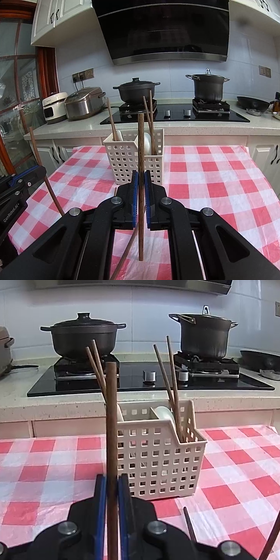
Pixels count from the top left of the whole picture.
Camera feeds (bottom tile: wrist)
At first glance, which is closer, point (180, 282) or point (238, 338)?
point (180, 282)

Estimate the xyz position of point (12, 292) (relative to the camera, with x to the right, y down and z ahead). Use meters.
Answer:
(-0.574, -0.603, 0.879)

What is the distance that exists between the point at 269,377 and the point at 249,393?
35.1cm

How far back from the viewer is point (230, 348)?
3.994 ft

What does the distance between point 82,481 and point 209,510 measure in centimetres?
23.1

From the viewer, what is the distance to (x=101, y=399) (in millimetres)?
569

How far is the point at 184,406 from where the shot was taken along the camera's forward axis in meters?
0.406

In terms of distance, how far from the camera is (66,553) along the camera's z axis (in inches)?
2.73

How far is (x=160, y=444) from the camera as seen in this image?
333mm

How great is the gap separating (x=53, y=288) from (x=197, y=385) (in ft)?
2.560

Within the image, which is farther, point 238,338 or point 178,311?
point 238,338

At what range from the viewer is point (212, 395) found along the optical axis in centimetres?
63.3

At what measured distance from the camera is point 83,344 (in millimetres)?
711

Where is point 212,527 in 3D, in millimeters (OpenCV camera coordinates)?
(113, 160, 322)

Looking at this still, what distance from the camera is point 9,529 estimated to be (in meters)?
0.290

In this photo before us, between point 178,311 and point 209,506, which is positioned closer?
point 209,506

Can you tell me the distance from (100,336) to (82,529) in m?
0.717

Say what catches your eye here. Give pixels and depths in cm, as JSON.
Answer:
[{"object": "brown chopstick", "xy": [111, 440], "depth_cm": 12.4}, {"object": "checked tablecloth", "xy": [21, 501], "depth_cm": 35.0}, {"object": "white lattice utensil basket", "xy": [160, 463], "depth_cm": 34.7}]
